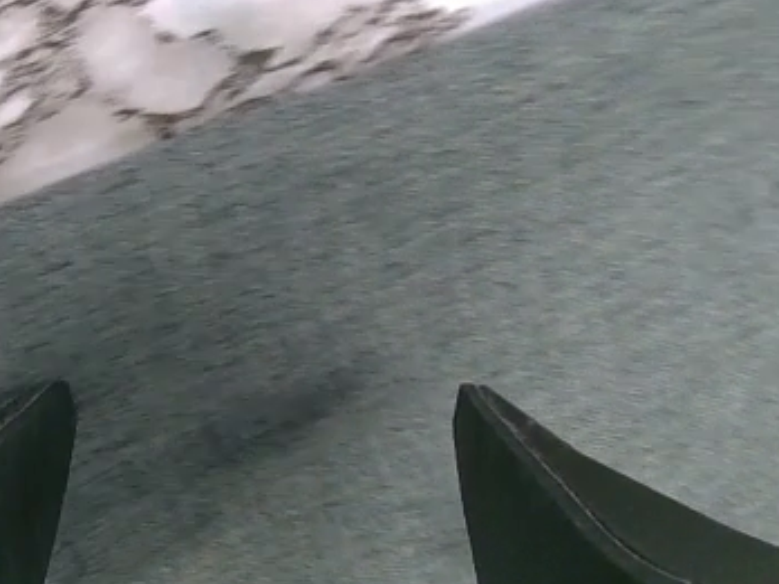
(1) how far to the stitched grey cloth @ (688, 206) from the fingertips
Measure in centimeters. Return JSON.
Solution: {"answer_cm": 10.0}
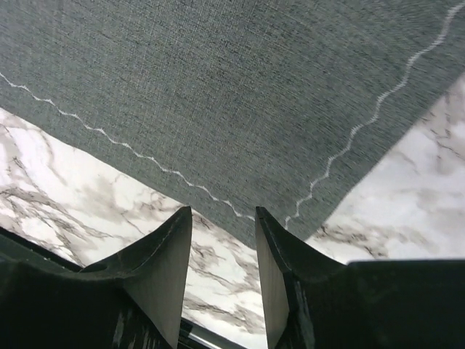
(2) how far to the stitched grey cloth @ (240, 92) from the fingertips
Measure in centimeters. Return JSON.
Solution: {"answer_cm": 7.7}
